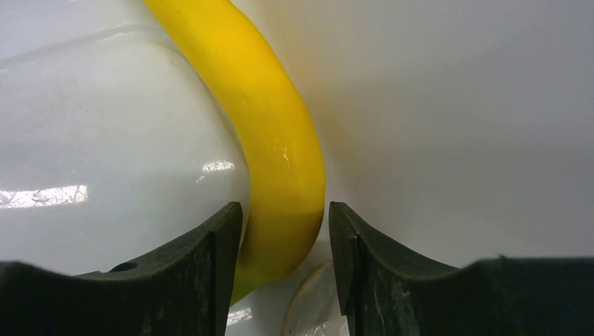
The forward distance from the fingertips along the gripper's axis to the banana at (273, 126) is 1.1 centimeters.
